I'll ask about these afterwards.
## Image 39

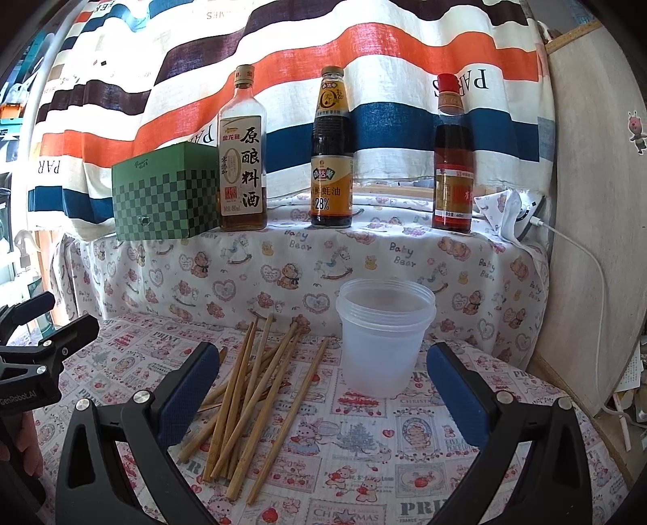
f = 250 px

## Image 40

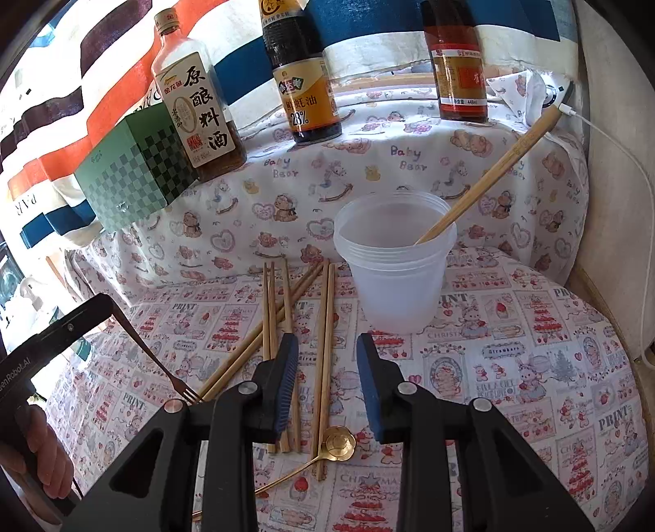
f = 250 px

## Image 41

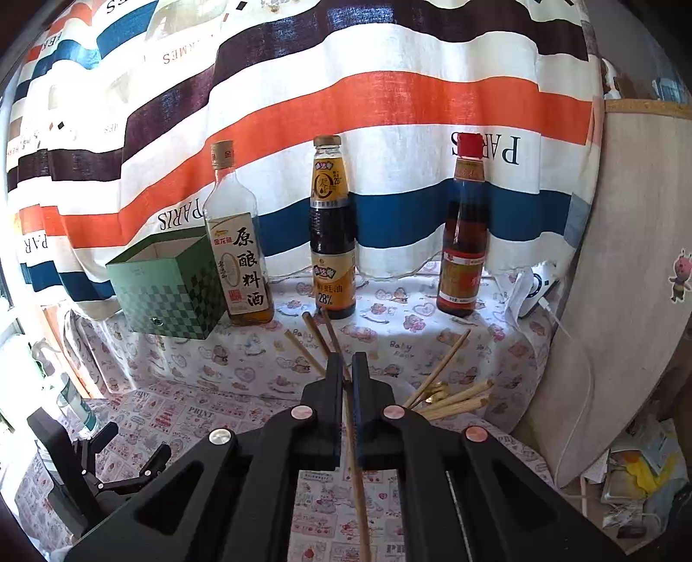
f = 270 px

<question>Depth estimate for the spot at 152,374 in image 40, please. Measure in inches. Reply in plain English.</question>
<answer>Estimated at 9.7 inches.</answer>
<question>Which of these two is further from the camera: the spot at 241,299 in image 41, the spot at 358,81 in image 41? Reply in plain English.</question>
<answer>The spot at 241,299 in image 41 is more distant.</answer>
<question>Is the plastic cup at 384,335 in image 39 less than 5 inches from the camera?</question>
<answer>No.</answer>
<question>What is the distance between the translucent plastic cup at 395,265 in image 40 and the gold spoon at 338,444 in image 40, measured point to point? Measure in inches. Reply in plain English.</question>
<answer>About 5.1 inches apart.</answer>
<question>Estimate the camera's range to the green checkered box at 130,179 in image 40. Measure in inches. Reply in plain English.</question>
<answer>It's roughly 9.0 inches from the lens.</answer>
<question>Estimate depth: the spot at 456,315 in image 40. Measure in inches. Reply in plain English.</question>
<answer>It's roughly 8.7 inches from the lens.</answer>
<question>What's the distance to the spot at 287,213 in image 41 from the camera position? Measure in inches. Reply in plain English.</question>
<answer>13.9 inches from the camera.</answer>
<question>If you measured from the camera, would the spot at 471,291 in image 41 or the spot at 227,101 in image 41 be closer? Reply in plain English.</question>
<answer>The spot at 227,101 in image 41, by the look of it.</answer>
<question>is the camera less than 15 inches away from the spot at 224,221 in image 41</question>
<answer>Yes.</answer>
